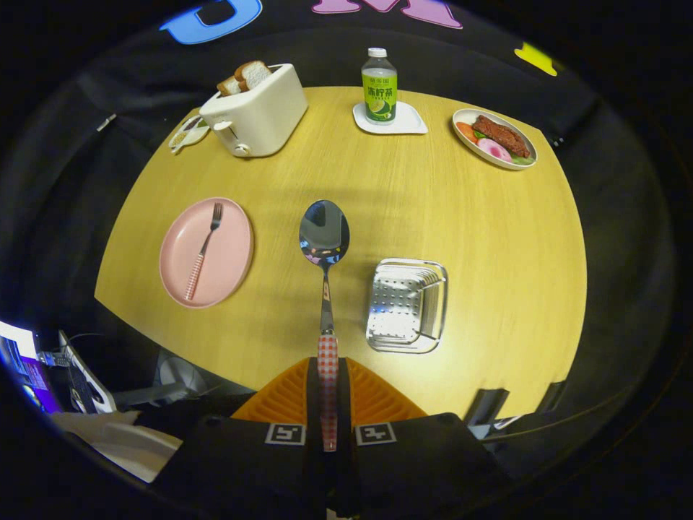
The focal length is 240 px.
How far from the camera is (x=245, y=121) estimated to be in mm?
301

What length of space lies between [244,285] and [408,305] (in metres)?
0.24

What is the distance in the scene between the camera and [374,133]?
1.338 feet

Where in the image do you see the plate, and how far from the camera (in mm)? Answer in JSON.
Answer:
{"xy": [232, 266], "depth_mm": 345}

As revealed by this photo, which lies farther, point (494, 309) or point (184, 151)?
point (184, 151)

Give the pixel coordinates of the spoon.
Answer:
(325, 238)

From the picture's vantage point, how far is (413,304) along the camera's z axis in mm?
301

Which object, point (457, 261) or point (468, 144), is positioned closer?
point (457, 261)

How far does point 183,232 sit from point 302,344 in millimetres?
325

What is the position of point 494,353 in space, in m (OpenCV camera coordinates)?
(0.218, 0.151, 0.270)

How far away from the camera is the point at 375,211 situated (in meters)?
0.36

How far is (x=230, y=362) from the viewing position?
0.994 feet

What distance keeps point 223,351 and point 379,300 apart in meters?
0.26

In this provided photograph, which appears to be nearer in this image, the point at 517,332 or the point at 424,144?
the point at 517,332

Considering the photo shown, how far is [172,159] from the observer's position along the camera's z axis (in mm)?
473

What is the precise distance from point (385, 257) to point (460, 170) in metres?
0.24

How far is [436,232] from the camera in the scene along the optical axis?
33.9 centimetres

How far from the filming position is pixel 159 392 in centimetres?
83.5

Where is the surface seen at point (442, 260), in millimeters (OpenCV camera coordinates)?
(139, 0, 325)

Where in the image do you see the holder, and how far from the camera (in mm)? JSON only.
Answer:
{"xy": [405, 305], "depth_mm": 301}
